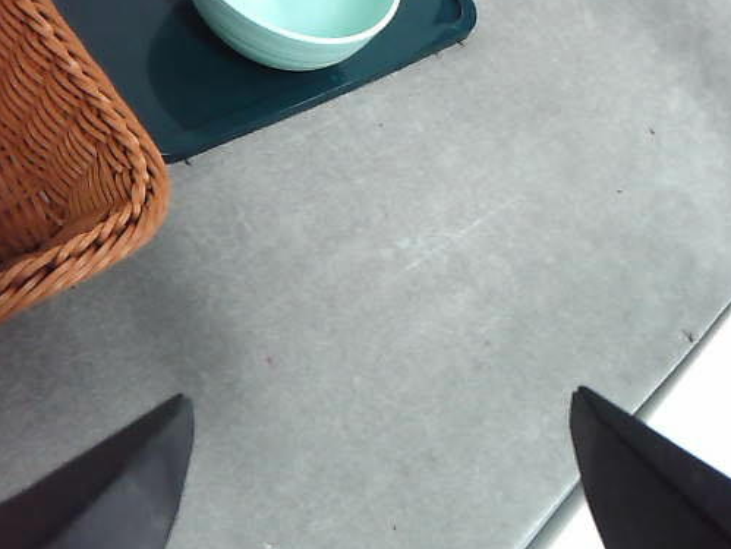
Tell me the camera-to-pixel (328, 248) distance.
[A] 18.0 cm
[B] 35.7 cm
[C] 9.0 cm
[B] 35.7 cm
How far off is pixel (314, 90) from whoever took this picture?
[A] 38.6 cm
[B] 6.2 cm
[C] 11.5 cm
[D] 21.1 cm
[A] 38.6 cm
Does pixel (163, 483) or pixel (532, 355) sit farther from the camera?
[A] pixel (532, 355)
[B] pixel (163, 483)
[A] pixel (532, 355)
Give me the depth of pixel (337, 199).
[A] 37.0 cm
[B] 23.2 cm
[A] 37.0 cm
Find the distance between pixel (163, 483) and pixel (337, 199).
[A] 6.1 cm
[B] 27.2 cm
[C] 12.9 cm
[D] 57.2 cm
[B] 27.2 cm
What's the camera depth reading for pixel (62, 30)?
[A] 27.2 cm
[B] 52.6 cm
[A] 27.2 cm
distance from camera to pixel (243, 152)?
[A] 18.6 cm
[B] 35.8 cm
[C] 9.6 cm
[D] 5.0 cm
[B] 35.8 cm
